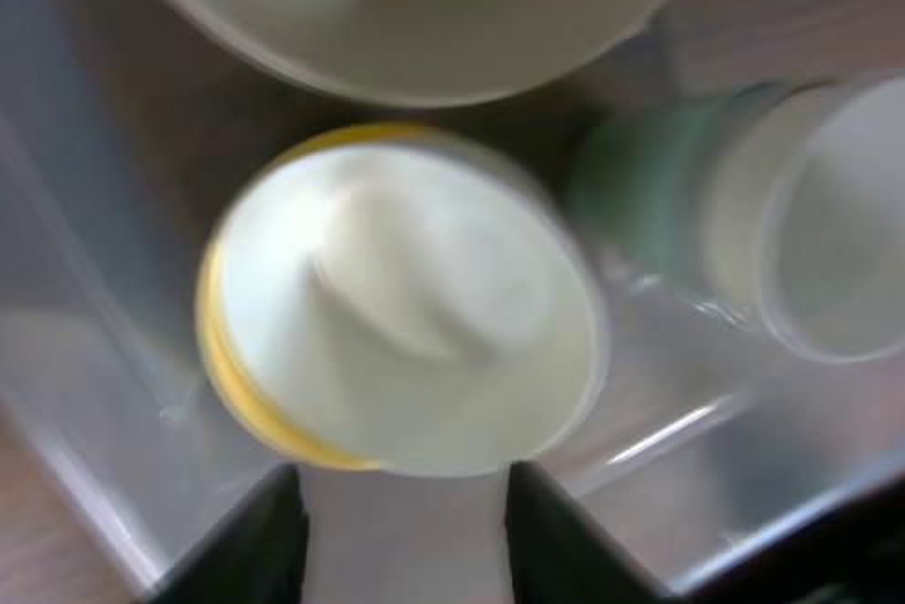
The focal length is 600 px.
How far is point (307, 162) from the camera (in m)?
0.180
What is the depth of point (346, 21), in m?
0.196
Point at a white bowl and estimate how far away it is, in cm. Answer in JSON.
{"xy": [847, 201], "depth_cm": 19.0}
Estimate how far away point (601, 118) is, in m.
0.269
